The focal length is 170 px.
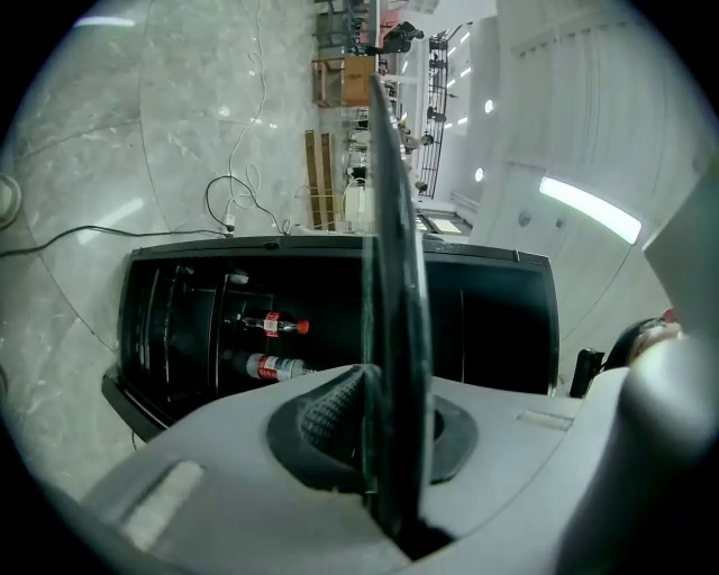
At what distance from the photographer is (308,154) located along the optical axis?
1.51m

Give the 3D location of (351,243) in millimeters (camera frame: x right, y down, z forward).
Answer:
(-14, -57, 233)

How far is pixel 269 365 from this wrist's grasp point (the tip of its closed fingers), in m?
0.35

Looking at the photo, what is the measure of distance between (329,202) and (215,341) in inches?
83.83

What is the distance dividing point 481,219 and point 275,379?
3.36m

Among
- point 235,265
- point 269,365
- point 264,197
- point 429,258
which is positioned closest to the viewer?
point 429,258

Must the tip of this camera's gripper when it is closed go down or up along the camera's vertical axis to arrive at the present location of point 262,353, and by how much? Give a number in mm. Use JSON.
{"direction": "down", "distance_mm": 135}

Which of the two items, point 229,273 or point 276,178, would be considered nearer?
point 229,273

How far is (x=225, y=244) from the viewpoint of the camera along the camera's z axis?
0.23 meters

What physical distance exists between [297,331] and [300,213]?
5.010 ft

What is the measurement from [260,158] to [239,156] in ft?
0.65

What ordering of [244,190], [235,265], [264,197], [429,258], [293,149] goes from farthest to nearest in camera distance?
[293,149], [264,197], [244,190], [235,265], [429,258]

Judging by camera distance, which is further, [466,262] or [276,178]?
[276,178]

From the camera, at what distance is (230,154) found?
22.86 inches

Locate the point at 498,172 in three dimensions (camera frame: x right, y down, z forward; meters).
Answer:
(2.107, -1.720, 1.890)

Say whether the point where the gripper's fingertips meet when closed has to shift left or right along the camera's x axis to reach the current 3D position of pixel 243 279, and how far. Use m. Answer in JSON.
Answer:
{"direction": "left", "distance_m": 0.260}

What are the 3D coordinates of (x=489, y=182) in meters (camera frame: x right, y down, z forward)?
(2.016, -1.602, 2.050)

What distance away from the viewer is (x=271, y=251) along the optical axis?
0.23 meters

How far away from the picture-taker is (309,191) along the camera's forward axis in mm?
1738

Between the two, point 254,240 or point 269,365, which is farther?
point 269,365

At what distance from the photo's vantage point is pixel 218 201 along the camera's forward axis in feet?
1.90

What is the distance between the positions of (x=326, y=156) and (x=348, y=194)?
0.82 metres

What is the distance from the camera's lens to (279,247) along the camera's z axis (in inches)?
8.94

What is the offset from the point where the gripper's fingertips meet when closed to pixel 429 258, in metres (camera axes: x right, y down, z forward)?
(0.085, -0.088, 0.110)

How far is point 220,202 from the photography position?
59.4cm

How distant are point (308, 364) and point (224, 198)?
0.82 metres

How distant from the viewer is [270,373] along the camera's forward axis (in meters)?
0.34
